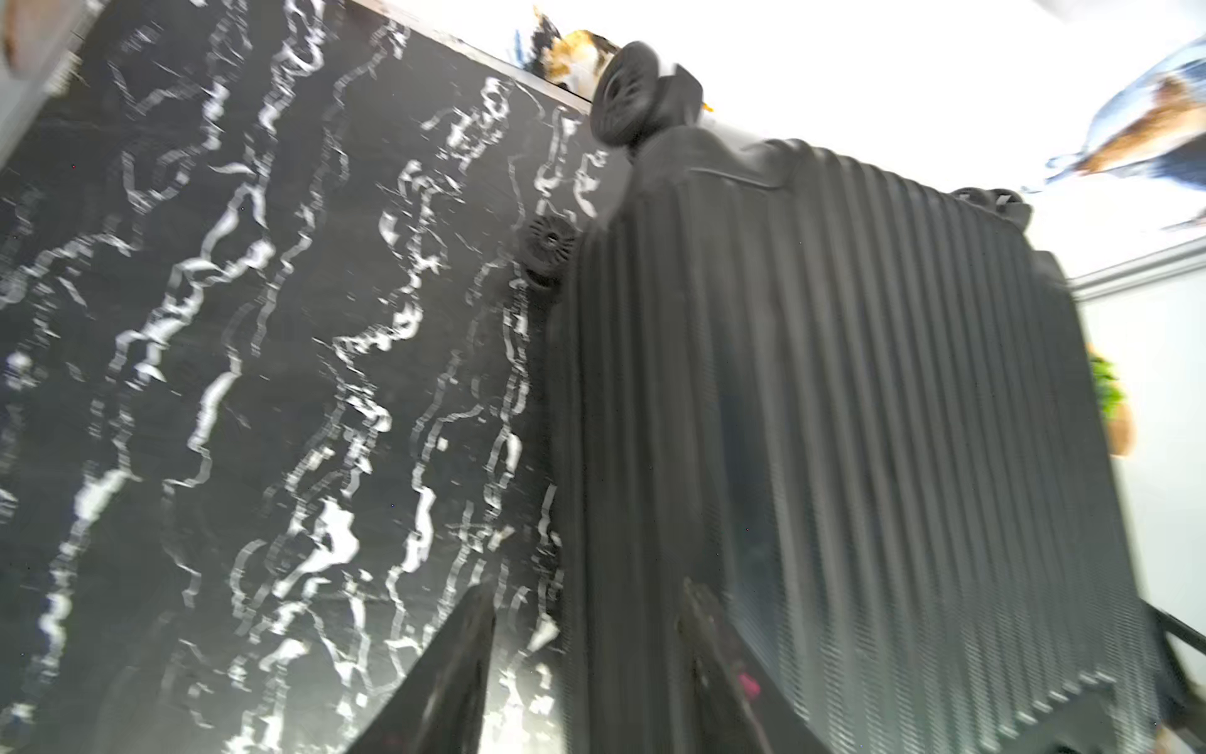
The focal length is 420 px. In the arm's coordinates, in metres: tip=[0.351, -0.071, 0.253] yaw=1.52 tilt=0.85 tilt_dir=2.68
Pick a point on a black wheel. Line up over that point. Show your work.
Black wheel: pixel (546, 237)
Spot straight below the gripper: (454, 536)
Gap right in the picture ≈ 0.061 m
Gap up in the picture ≈ 0.241 m
Picture right, in the arm's axes = (cos(yaw), sin(yaw)) = (cos(1.52), sin(1.52)) = (0.051, 0.999)
Picture up, in the arm's axes = (-sin(yaw), cos(yaw)) = (-0.999, 0.051)
Move = gap right × picture right + gap up × picture up = 0.061 × (0.051, 0.999) + 0.241 × (-0.999, 0.051) = (-0.238, 0.073) m
New position = tip + move = (0.351, -0.071) + (-0.238, 0.073) = (0.113, 0.002) m
Distance to move = √((-0.238)² + 0.073²) = 0.249 m
Lined up before moving (within 0.02 m)? 0.249 ≥ 0.02, so no
